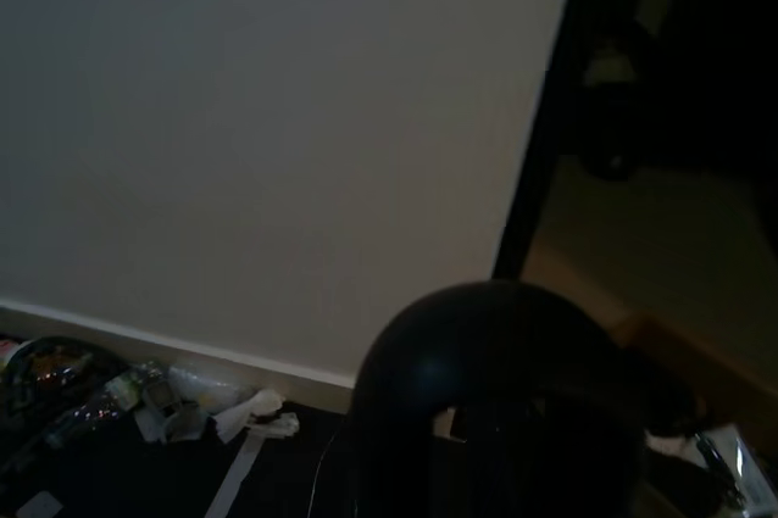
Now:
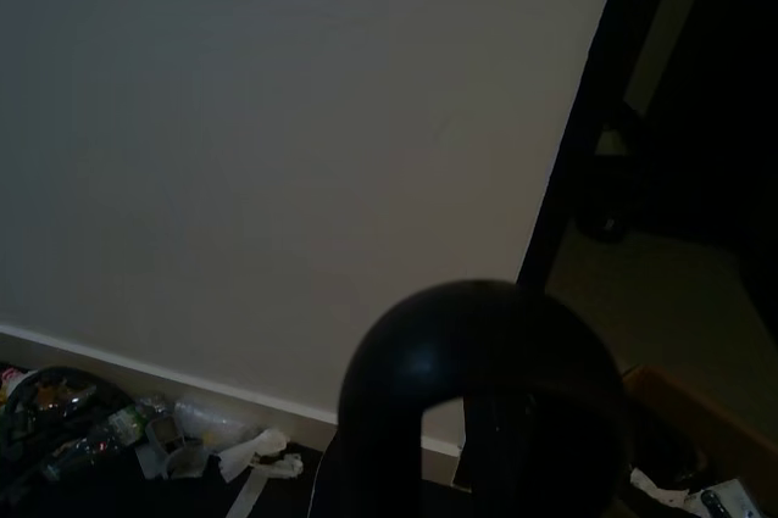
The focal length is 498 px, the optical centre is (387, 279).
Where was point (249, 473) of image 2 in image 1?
[246, 434]
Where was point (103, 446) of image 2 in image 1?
[102, 413]
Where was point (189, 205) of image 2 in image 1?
[156, 171]
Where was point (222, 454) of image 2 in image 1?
[218, 416]
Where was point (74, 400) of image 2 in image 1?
[71, 368]
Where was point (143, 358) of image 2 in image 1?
[134, 325]
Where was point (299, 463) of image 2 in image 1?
[295, 422]
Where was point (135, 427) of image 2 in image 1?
[132, 392]
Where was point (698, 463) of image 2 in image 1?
[696, 409]
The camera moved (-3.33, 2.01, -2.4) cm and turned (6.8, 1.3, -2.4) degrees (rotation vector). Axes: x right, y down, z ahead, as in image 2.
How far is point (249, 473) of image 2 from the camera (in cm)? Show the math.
In image 1: (246, 434)
Lens distortion: small
Without the rotation = (246, 434) rotated by (-6.8, -1.3, 2.4) degrees = (219, 496)
Parallax in x = 219 - 249 = -30 px
Pixels from centre = 219 - 387 = -168 px
Depth = (focal length * move right - pixels from centre * move ahead) / parallax = (498 * (-3.33) - (-168) * (-2.4)) / (-30) = (-1658.34 - 403.2) / (-30) = -2061.54 / (-30) = 68.7 cm
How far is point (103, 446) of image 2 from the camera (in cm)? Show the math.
In image 1: (102, 413)
Lens distortion: small
Without the rotation = (102, 413) rotated by (-6.8, -1.3, 2.4) degrees = (68, 468)
Parallax in x = 68 - 103 = -35 px
Pixels from centre = 68 - 387 = -319 px
Depth = (focal length * move right - pixels from centre * move ahead) / parallax = (498 * (-3.33) - (-319) * (-2.4)) / (-35) = (-1658.34 - 765.6) / (-35) = -2423.94 / (-35) = 69.3 cm
